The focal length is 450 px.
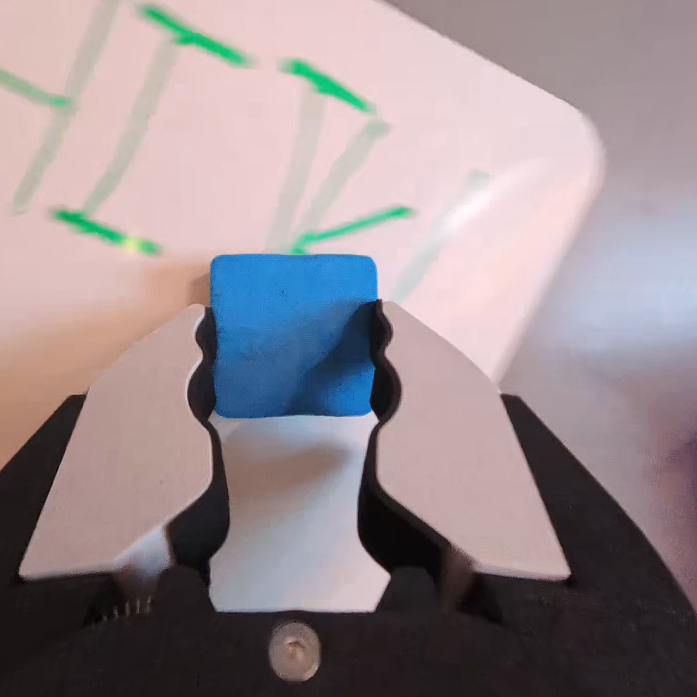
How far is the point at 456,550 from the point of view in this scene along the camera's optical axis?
67 mm

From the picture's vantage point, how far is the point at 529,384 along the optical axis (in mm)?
171

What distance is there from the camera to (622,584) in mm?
66

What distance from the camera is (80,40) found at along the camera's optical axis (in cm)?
13.3

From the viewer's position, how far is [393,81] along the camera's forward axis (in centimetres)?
15.4

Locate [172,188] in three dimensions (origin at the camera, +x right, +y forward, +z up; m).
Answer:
(-0.060, 0.142, 0.054)

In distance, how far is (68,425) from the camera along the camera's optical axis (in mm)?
79

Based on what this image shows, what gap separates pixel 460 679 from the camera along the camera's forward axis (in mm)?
50

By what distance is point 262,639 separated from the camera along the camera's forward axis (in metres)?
0.050

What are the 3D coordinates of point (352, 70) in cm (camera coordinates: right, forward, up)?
(0.0, 15.1, 9.5)

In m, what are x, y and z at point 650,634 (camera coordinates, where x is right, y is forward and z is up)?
(0.036, 0.061, -0.035)

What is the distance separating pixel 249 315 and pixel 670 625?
10.5 cm

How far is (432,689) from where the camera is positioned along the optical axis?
0.160 feet

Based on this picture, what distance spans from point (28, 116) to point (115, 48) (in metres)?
0.036
